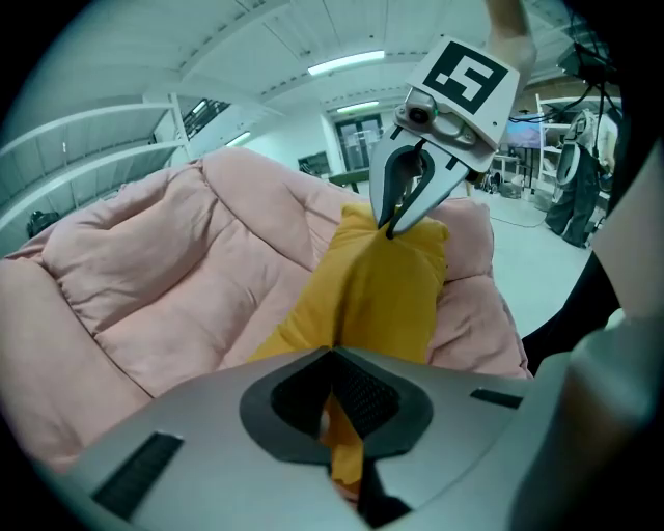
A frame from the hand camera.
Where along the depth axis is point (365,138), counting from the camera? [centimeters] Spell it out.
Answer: four hundred twenty-eight centimetres
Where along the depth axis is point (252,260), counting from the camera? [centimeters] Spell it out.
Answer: twenty-nine centimetres
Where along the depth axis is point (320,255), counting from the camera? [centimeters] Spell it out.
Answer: thirty-four centimetres
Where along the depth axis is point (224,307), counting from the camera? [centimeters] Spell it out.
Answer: twenty-three centimetres
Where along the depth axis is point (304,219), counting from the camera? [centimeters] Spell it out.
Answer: thirty-three centimetres
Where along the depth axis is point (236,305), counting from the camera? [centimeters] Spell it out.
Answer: twenty-five centimetres
